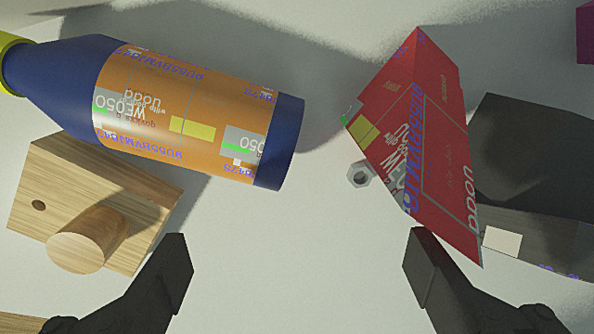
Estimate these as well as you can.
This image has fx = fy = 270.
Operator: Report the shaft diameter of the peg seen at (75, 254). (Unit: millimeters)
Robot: 32
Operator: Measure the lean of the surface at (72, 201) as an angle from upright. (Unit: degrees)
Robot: 90
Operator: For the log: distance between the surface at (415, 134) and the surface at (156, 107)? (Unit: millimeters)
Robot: 112
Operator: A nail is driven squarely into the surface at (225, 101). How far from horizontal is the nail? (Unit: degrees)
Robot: 46
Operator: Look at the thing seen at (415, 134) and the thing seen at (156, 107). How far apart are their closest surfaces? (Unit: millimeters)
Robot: 30
